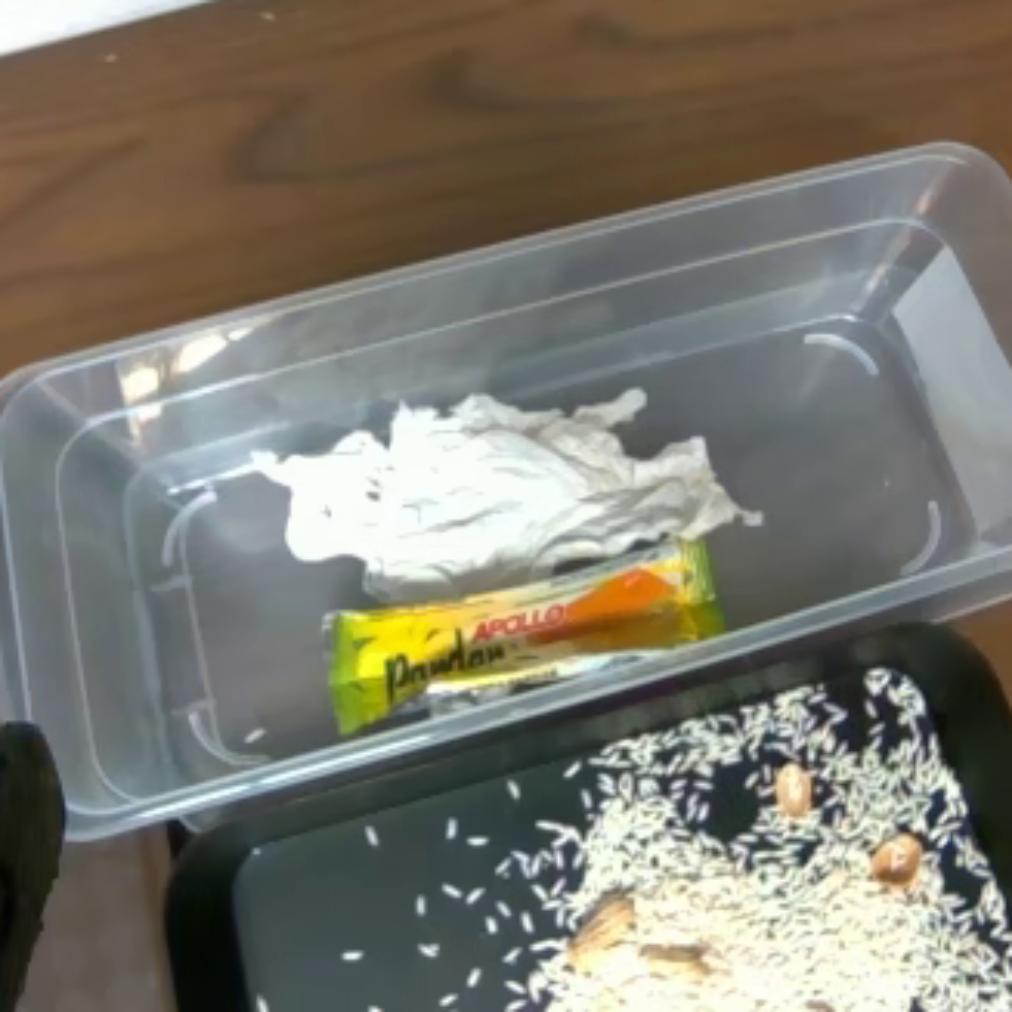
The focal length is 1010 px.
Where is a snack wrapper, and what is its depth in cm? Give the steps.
Position in the image: (431, 654)
Edge pixels: (333, 675), (714, 592)
Span in pixels = sqrt((714 - 333)**2 + (675 - 592)**2) = 390 px
True span ~ 13.5 cm
Depth = focal length * true span / span in pixels = 1010 * 13.5 / 390 = 35.0 cm
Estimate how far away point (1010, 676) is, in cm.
37.2
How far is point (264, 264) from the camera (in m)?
0.419
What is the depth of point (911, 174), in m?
0.327
